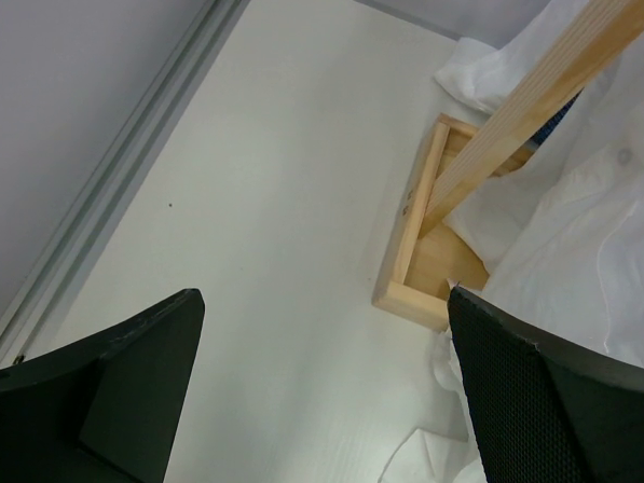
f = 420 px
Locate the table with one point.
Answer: (281, 222)
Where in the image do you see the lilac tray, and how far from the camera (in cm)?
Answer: No lilac tray in view, so I can't say.
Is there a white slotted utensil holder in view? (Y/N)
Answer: N
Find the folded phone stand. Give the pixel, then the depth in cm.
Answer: The camera can't see the folded phone stand from here.
